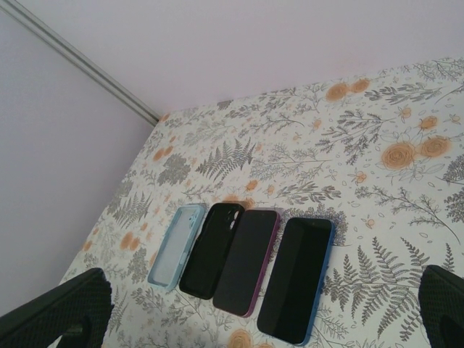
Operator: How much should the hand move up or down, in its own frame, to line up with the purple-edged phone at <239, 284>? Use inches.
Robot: Down: 9.4 in.
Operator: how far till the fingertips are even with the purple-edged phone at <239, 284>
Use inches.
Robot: 9.5 in.
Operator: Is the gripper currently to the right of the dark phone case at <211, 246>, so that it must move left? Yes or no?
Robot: Yes.
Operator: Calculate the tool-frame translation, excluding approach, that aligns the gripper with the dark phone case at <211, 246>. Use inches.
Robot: Left: 3.5 in, down: 9.4 in.
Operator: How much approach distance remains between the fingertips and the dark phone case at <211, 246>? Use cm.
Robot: 32.4 cm.
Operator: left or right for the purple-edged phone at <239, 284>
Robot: Left.
